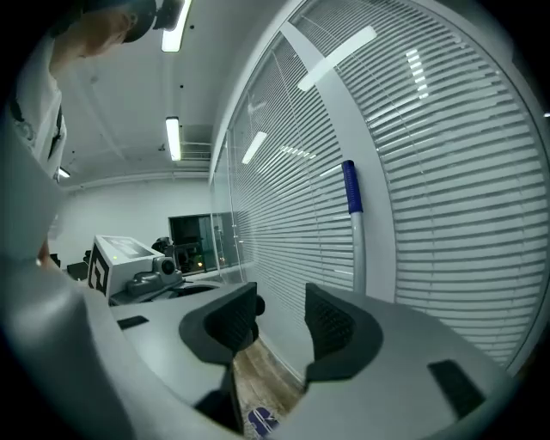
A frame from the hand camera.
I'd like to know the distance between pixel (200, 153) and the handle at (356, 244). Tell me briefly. approx 393.3 centimeters
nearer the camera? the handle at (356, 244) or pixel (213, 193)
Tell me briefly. The handle at (356, 244), I think.
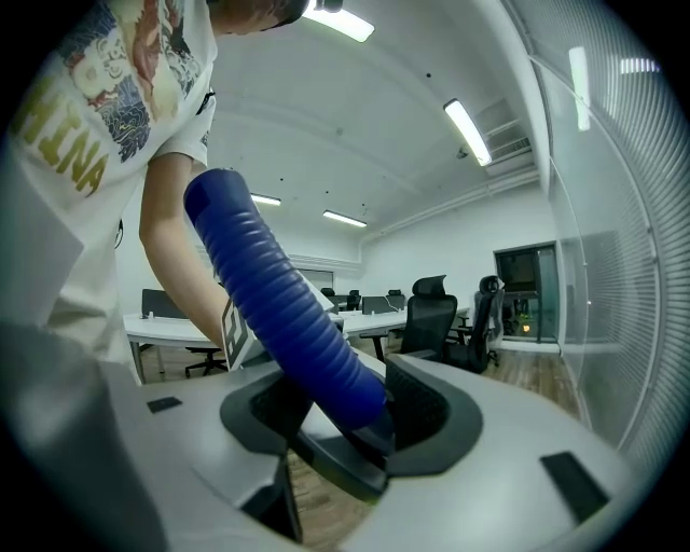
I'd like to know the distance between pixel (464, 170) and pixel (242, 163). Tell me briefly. approx 460.8 centimeters
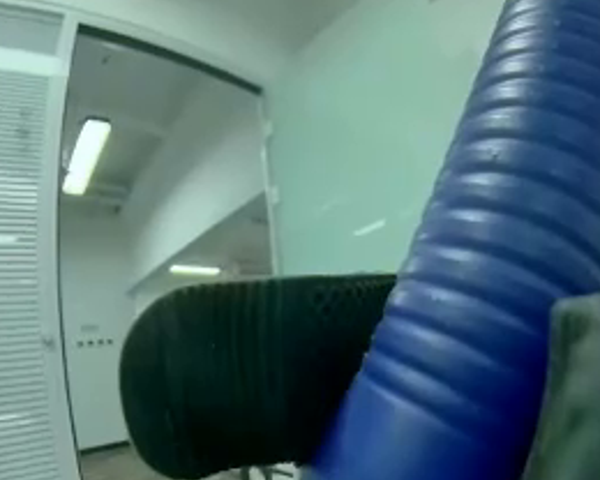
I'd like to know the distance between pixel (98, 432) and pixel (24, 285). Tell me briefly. approx 412.8 centimeters
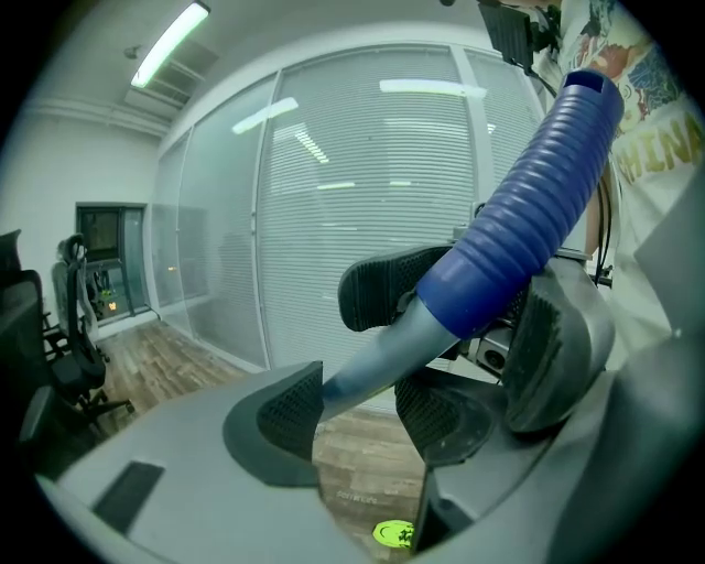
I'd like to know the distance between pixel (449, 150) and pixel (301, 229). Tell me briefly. approx 84.7 centimeters
